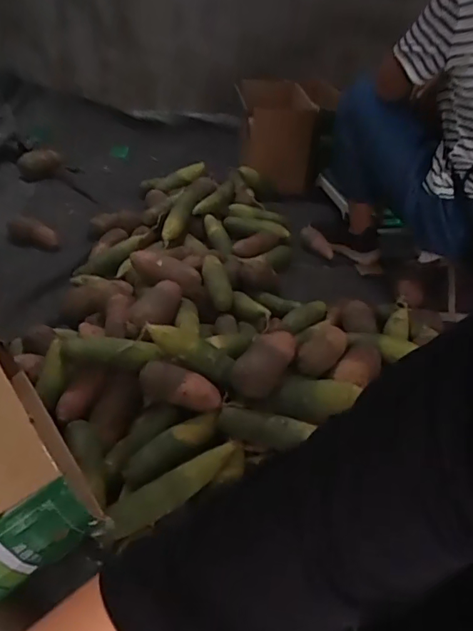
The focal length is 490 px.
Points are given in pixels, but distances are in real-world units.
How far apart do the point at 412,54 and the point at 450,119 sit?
15.1 cm

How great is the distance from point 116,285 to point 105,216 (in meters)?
0.524

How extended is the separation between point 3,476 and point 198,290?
0.597 meters

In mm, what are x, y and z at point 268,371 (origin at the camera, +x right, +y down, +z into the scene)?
(54, 95, 832)

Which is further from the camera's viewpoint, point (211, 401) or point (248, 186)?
point (248, 186)

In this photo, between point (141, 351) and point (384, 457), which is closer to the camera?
point (384, 457)

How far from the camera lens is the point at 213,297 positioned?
109.5 centimetres

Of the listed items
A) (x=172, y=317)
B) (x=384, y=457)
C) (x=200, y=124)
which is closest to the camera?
(x=384, y=457)

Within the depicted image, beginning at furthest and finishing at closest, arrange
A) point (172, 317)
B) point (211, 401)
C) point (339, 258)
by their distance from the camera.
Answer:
point (339, 258) > point (172, 317) > point (211, 401)

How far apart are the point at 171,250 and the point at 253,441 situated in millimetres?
689

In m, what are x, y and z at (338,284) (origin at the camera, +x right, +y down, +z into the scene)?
(0.296, -0.090, 1.417)

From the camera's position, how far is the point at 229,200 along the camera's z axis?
60.38 inches

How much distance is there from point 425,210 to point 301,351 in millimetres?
491

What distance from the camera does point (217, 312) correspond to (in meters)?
1.110

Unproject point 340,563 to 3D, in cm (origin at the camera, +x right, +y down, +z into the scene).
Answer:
(4.6, 11.0, 21.7)

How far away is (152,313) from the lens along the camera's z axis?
0.922 meters

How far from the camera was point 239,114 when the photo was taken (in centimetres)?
219.8

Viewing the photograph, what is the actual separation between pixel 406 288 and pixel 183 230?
0.649 metres

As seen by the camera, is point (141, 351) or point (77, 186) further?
point (77, 186)

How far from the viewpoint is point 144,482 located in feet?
2.604

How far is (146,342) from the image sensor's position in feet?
2.917

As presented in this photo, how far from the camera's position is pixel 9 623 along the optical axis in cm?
65.5

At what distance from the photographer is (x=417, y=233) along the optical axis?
45.03 inches
